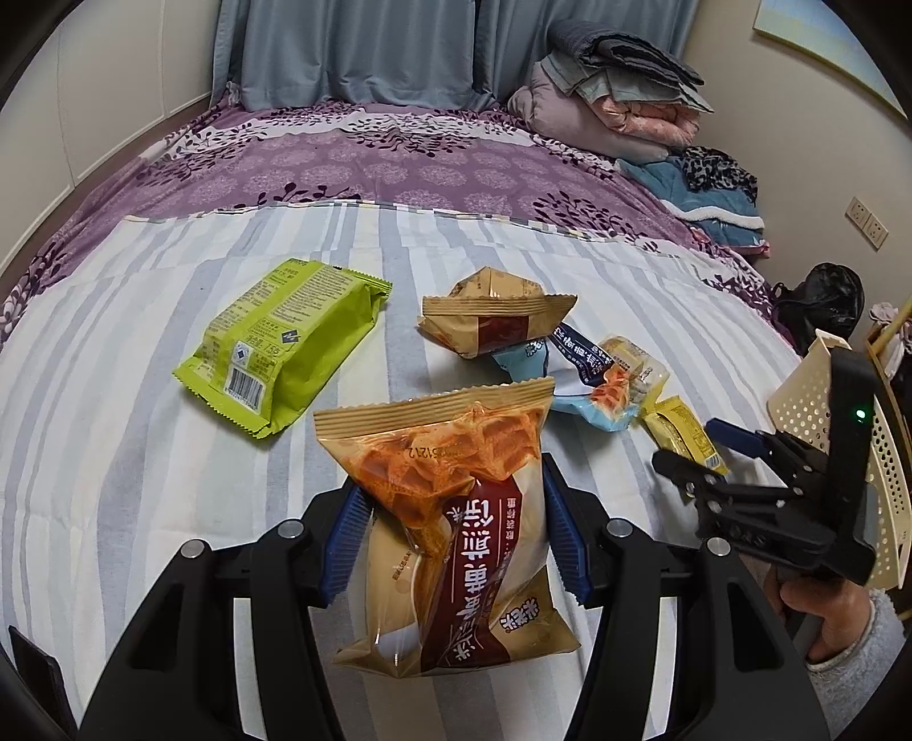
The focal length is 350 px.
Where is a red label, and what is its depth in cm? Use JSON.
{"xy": [499, 333], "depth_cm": 17.9}
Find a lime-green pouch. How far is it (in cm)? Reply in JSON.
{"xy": [271, 351], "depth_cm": 16.7}
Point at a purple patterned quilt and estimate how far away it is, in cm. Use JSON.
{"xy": [476, 163], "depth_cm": 69.4}
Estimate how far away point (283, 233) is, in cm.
39.4
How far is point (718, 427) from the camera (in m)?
0.213
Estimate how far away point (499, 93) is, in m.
1.041
